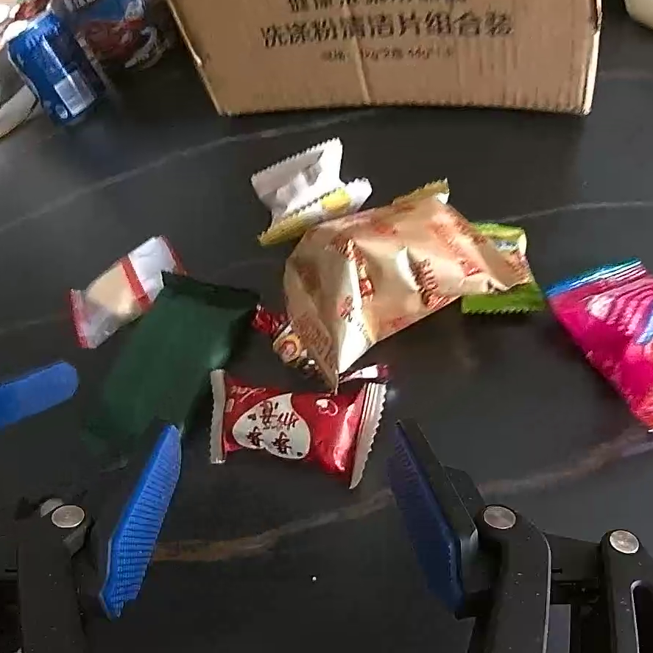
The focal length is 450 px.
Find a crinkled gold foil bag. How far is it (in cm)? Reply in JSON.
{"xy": [364, 275], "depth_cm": 13.9}
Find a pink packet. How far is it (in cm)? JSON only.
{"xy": [637, 332], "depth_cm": 11.4}
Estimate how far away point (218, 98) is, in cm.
26.9
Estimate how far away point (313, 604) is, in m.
0.12
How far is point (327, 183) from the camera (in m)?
0.19
